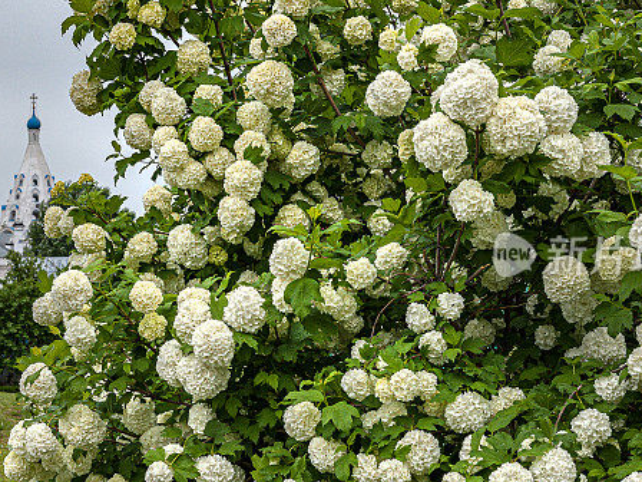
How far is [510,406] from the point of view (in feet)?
12.5

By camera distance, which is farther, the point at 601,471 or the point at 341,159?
the point at 341,159

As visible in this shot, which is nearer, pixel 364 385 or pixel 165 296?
pixel 364 385

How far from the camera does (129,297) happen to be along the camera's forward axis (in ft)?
14.7

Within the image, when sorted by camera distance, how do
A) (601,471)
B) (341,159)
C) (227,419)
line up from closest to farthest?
(601,471)
(227,419)
(341,159)

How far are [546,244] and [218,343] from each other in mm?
1232

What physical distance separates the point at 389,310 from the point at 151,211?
147 cm

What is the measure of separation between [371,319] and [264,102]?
1.05m

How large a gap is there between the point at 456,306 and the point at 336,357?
2.10ft

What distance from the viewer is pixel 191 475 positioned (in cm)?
404

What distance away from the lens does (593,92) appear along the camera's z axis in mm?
4174

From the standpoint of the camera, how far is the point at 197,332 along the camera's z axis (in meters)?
3.90

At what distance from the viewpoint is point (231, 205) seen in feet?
15.2

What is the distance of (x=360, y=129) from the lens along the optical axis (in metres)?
4.68

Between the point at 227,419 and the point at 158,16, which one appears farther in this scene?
the point at 158,16

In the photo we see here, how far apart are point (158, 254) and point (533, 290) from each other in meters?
1.80

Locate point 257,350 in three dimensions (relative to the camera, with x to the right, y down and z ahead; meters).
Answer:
(-0.23, 0.39, 3.95)

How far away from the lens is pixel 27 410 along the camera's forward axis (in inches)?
196

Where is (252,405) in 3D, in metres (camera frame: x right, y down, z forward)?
(-0.26, 0.64, 4.32)

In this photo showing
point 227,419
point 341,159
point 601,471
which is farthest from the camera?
point 341,159

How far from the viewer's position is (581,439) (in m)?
3.69

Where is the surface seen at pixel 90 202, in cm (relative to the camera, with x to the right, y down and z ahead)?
(-110, -18, 531)

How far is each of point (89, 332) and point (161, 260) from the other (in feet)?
2.78
